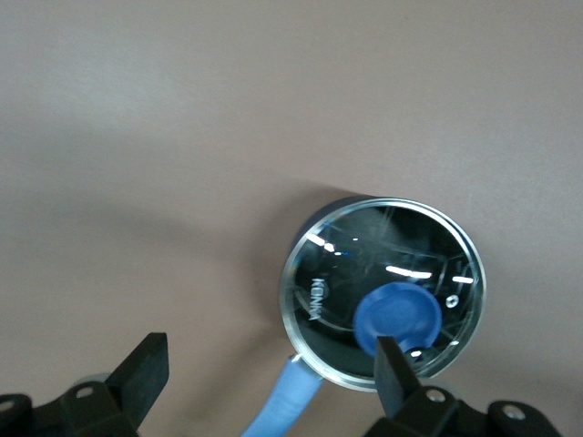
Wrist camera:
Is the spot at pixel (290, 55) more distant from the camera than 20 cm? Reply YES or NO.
YES
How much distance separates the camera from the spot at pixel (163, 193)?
approximately 36.6 cm
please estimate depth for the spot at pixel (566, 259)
approximately 38.4 cm
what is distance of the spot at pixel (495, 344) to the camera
approximately 39.9 cm
